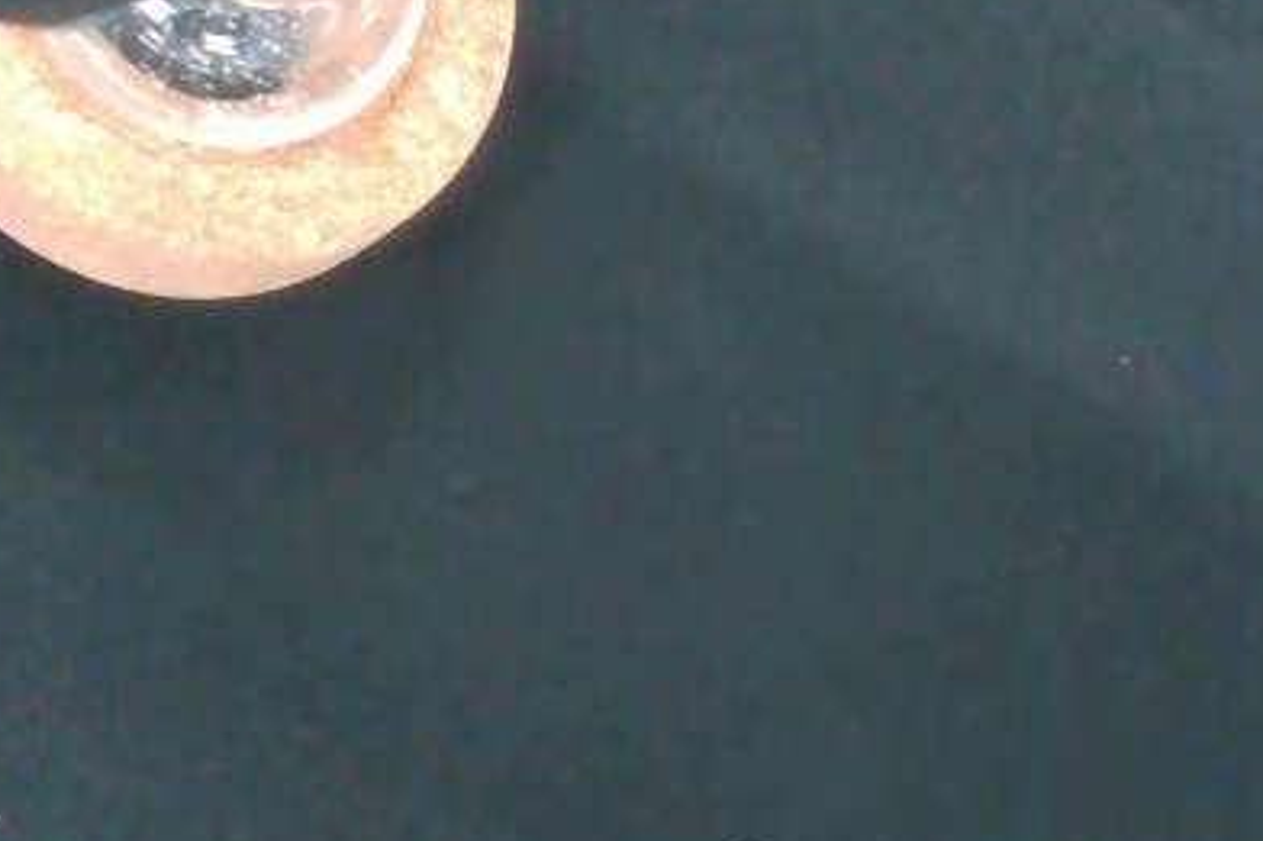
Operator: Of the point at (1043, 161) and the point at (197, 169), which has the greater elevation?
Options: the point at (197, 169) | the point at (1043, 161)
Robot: the point at (197, 169)
